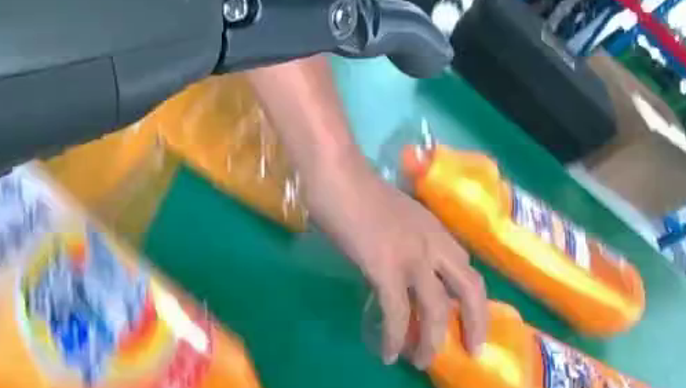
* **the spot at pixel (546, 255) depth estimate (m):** 0.58
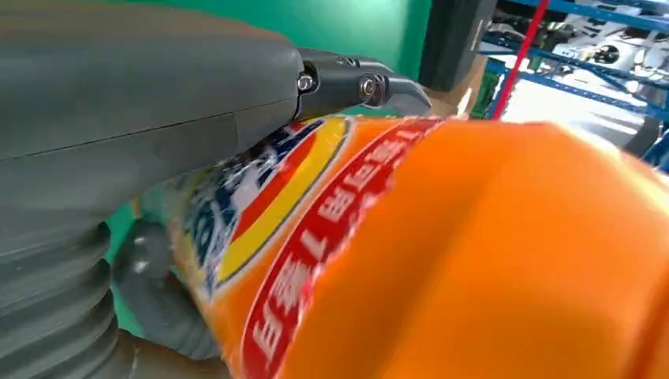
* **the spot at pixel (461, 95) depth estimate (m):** 0.99
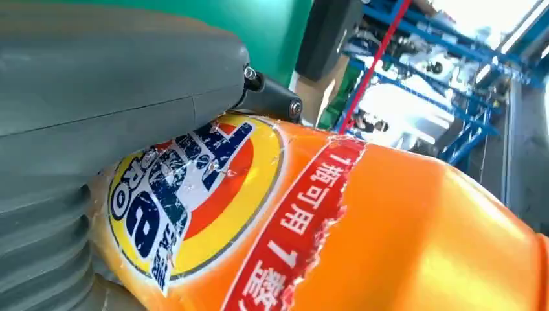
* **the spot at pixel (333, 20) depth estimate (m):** 0.82
